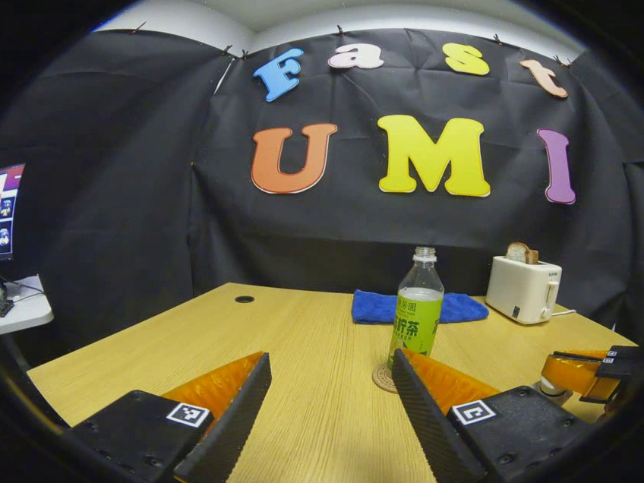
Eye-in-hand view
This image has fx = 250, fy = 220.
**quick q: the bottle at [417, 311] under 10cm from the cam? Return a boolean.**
False

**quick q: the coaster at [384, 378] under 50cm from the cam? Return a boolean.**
True

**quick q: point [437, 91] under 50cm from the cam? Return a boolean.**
False

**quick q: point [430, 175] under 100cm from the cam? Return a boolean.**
True

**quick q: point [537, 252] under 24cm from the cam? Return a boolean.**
False

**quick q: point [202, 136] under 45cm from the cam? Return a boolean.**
False

